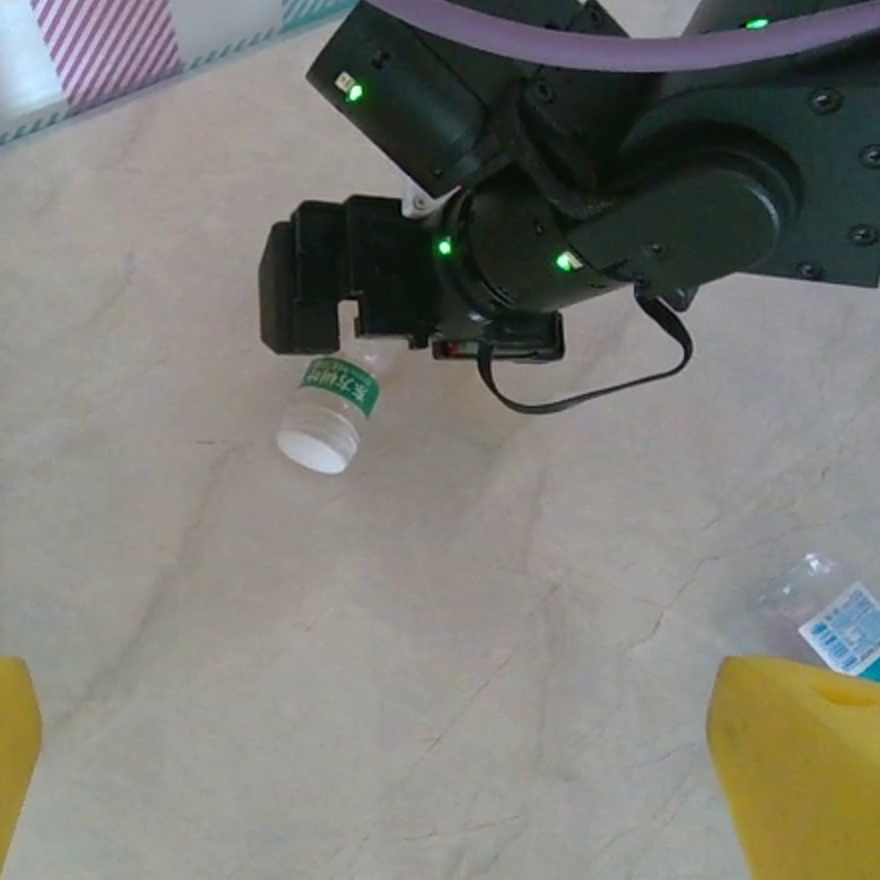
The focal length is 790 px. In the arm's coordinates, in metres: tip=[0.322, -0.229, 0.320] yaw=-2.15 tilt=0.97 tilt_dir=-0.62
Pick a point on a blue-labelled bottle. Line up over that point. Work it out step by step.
Blue-labelled bottle: pixel (851, 625)
Where the gripper would land: (332, 807)
Gap right in the picture ≈ 0.228 m
Gap up in the picture ≈ 0.069 m
Picture right, in the arm's axes = (cos(yaw), sin(yaw)) = (cos(-2.15), sin(-2.15)) = (-0.547, -0.837)
Picture up, in the arm's axes = (-sin(yaw), cos(yaw)) = (0.837, -0.547)
Move = gap right × picture right + gap up × picture up = 0.228 × (-0.547, -0.837) + 0.069 × (0.837, -0.547) = (-0.067, -0.229) m
Goal = tip + move = (0.322, -0.229) + (-0.067, -0.229) = (0.255, -0.458) m
Distance to move = √((-0.067)² + (-0.229)²) = 0.239 m
Already lined up (within 0.02 m)? 0.239 ≥ 0.02, so no
